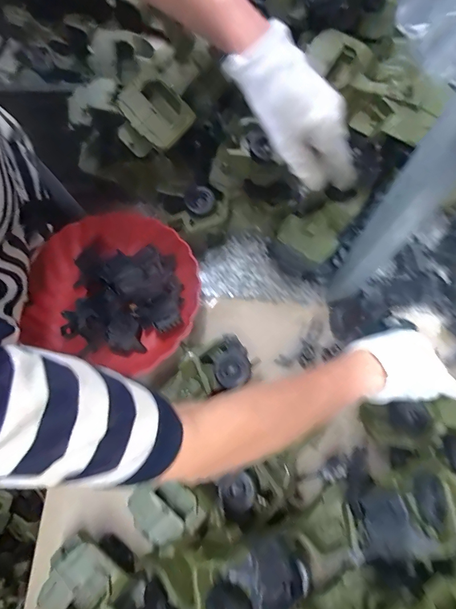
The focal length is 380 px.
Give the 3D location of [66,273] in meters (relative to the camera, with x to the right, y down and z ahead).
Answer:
(-0.233, -0.044, 0.551)

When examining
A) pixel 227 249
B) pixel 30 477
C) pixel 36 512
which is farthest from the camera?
pixel 36 512

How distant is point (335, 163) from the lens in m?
0.391

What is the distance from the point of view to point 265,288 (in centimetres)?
57.6

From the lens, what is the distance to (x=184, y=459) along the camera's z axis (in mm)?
294

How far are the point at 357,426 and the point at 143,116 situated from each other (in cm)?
46.6

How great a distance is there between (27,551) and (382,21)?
1169 millimetres

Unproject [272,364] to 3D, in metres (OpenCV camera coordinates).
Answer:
(0.062, 0.085, 0.533)

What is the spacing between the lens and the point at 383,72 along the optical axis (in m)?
0.471

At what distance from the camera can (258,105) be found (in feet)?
1.141

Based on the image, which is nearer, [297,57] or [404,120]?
[297,57]

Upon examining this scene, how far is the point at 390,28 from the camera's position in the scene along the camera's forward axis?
46.9 centimetres

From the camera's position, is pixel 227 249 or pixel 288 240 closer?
pixel 288 240

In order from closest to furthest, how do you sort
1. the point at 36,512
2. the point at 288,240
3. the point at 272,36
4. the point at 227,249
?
the point at 272,36 → the point at 288,240 → the point at 227,249 → the point at 36,512

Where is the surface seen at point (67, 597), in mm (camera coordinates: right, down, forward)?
(-167, 304, 392)

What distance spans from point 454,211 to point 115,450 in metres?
0.595

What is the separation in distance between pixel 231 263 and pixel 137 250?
143 mm

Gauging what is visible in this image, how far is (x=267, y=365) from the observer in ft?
1.750

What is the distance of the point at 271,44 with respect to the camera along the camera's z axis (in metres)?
0.337

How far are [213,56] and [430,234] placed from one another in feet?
1.360

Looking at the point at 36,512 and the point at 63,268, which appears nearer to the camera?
the point at 63,268

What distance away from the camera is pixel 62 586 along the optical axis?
0.394 m

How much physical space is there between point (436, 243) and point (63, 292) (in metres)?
0.570
